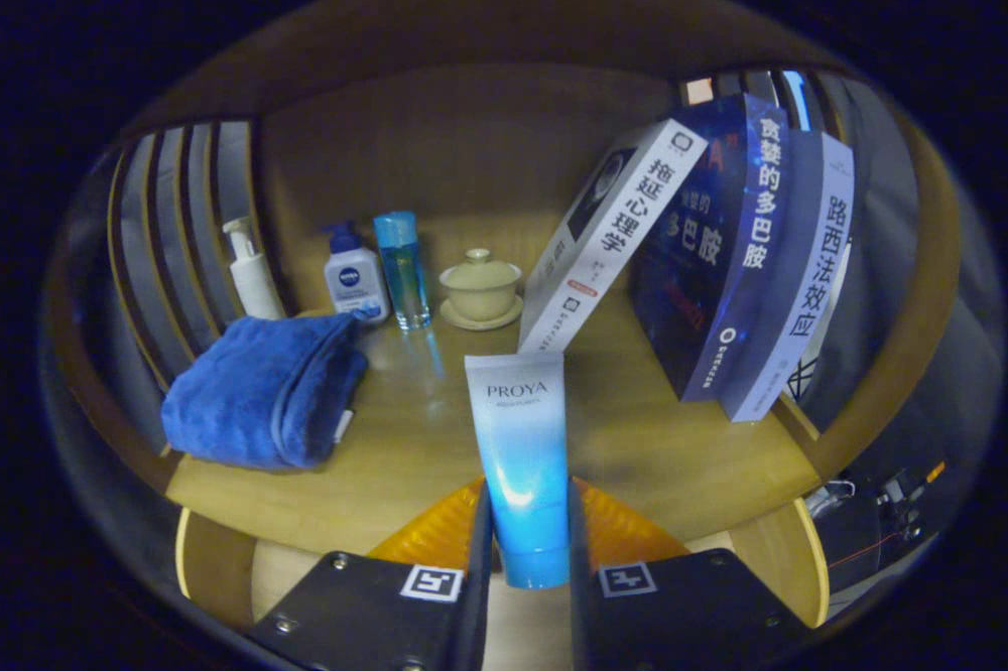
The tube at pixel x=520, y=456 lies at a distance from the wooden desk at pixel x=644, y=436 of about 125 millimeters.
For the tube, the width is 33 millimeters.
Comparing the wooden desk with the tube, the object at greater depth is the wooden desk.
